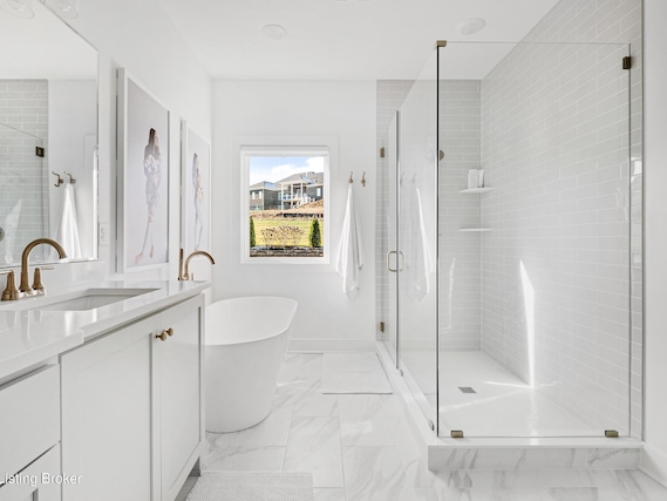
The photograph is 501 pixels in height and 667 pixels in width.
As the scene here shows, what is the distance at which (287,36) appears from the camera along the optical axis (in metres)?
2.83

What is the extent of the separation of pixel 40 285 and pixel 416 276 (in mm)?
1929

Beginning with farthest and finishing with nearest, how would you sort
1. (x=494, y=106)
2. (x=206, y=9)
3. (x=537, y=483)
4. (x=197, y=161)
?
(x=197, y=161) → (x=206, y=9) → (x=494, y=106) → (x=537, y=483)

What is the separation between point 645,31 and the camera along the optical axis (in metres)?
1.77

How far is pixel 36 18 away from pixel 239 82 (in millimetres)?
2327

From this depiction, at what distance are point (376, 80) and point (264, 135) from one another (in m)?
1.18

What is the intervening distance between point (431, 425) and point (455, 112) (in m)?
1.58

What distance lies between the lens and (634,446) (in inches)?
70.8

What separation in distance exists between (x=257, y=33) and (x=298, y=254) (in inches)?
74.2

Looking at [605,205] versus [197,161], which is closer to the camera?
[605,205]

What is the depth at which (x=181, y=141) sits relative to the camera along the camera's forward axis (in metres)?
2.78

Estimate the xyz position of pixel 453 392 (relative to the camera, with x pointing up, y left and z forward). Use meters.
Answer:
(-0.73, -0.61, 1.99)

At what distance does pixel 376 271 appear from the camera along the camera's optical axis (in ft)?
12.0

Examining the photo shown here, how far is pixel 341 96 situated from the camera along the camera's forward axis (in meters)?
3.61

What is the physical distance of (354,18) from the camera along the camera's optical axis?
2605 millimetres

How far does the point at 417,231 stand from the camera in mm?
2413

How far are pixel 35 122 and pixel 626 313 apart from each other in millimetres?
2620

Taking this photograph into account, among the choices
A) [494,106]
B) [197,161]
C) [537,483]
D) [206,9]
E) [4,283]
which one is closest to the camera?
[4,283]

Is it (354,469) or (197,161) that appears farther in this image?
(197,161)

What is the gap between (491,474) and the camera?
1.76 metres

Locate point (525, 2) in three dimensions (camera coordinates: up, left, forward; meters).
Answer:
(1.56, -1.21, 2.44)

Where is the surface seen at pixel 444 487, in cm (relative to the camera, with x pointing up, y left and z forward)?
(-102, -48, 167)

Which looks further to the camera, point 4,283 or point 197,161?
point 197,161
